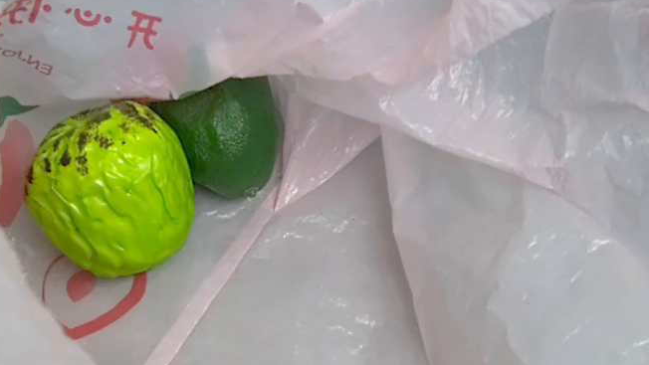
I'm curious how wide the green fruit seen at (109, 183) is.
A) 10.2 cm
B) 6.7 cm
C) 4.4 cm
B
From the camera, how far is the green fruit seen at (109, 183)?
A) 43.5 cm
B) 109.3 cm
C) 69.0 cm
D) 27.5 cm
D
